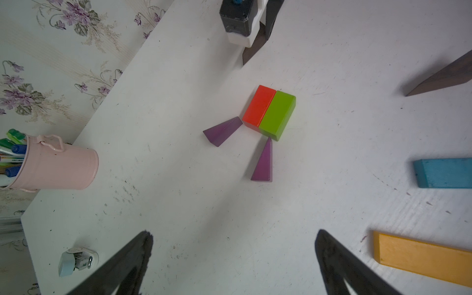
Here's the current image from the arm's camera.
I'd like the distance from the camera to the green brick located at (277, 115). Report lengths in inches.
9.3

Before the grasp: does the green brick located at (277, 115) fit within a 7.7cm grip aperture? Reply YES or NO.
YES

